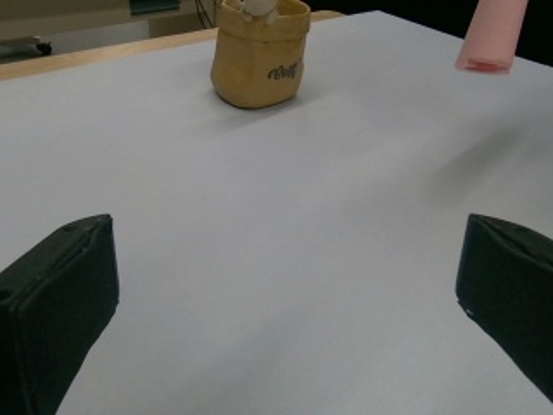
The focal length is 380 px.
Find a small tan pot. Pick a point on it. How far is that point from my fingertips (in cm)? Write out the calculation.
Where the fingertips would meet: pixel (279, 228), depth: about 11.2 cm
Small tan pot: pixel (256, 73), depth: about 31.2 cm
Forward = object depth - fingertip depth = 31.2 - 11.2 = 20.0 cm
Right of the fingertips: about 0.0 cm
Down from the fingertips: about -11.8 cm
Total distance = sqrt(forward^2 + right^2 + down^2) = sqrt(20.0^2 + 0.0^2 + (-11.8)^2) = 23.2 cm
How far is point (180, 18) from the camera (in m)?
1.683
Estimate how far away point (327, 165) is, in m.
0.278
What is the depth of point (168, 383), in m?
0.150
